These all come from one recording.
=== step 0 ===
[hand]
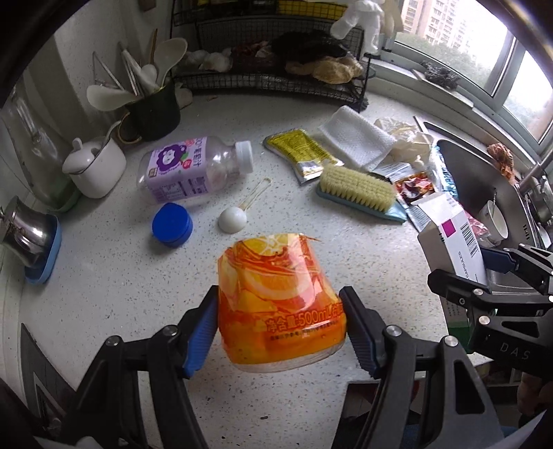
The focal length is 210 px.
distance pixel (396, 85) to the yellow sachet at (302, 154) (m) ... 0.362
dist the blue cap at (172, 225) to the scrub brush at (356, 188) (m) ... 0.202
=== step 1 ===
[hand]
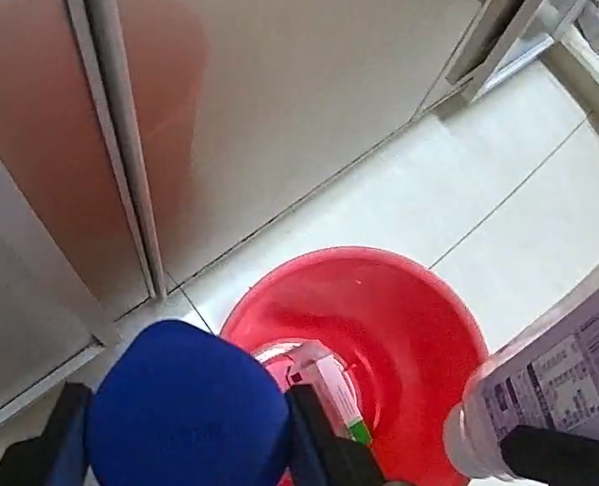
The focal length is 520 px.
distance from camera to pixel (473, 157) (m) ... 0.706
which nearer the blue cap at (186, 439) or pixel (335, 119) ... blue cap at (186, 439)
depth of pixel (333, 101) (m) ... 0.368
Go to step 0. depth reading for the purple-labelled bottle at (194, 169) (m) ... 0.195
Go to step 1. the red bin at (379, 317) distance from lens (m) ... 0.445
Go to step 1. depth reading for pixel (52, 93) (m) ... 0.154
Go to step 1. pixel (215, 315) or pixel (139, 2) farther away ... pixel (215, 315)
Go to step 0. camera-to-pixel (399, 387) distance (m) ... 0.042
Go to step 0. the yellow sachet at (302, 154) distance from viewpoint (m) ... 0.267
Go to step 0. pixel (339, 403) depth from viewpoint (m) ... 0.140
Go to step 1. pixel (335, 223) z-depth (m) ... 0.623
